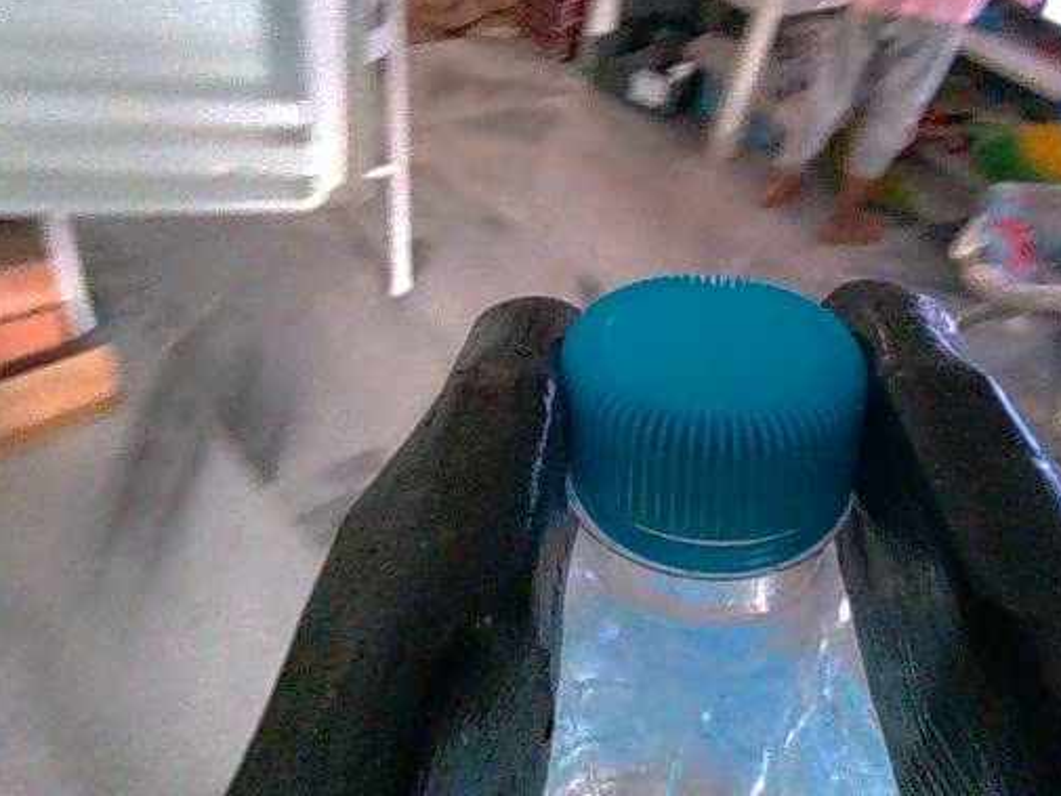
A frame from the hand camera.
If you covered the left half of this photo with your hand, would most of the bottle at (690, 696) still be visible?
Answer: yes
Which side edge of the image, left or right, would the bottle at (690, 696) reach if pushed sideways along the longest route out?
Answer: left
